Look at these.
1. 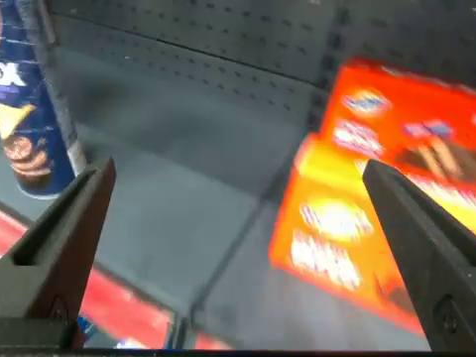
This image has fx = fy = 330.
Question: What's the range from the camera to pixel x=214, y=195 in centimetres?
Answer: 33.2 cm

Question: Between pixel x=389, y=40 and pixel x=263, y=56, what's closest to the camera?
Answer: pixel x=389, y=40

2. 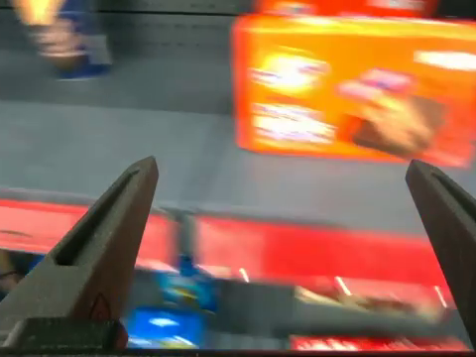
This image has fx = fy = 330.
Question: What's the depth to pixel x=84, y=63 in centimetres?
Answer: 41.5 cm

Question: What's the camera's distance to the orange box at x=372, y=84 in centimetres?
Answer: 24.5 cm

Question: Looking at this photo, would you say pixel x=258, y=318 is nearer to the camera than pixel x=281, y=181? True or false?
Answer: false

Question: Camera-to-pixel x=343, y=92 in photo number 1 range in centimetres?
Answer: 36.0 cm

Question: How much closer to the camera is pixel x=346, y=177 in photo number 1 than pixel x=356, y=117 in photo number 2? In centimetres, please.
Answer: 5.2 cm

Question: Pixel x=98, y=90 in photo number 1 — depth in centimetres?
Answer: 45.6 cm

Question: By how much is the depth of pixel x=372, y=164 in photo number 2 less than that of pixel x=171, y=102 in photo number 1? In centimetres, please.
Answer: 18.1 cm

